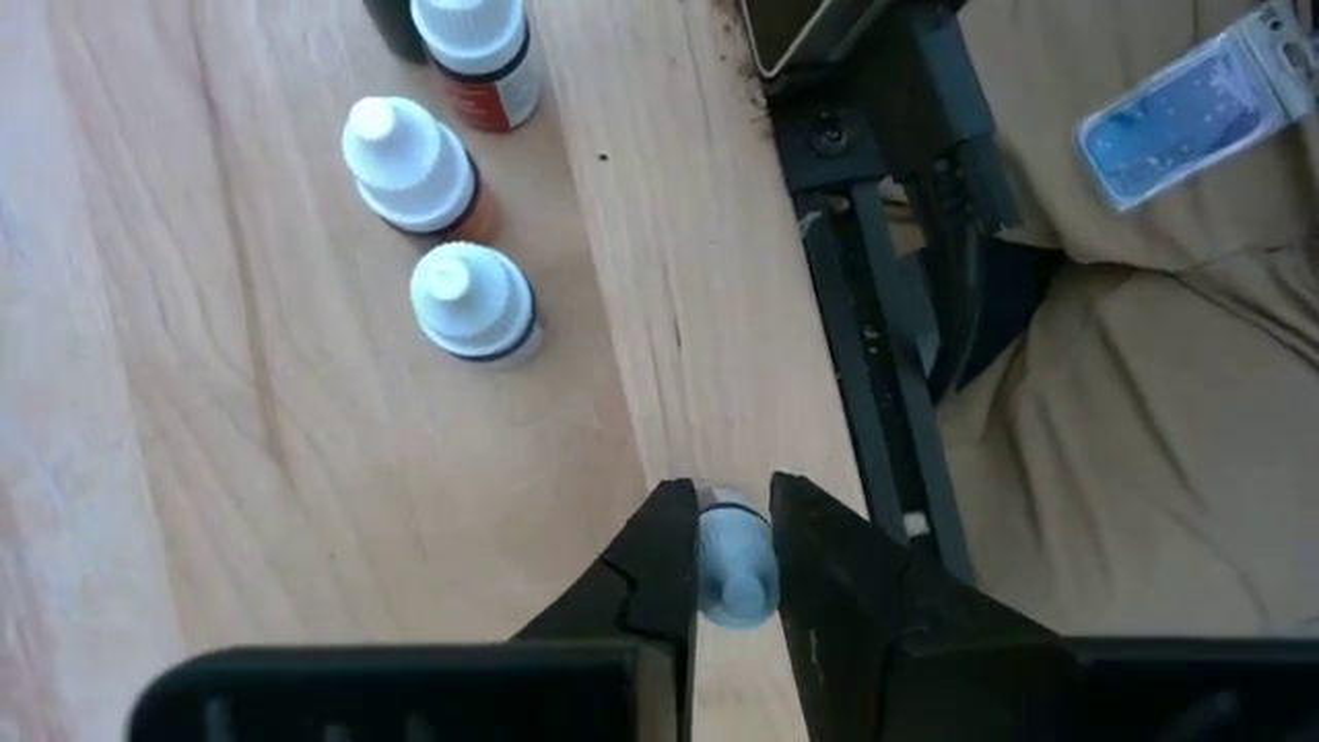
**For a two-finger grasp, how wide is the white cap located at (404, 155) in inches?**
0.9 in

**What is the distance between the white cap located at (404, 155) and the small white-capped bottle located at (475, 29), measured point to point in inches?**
1.0 in

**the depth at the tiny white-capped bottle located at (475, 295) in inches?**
3.7 in

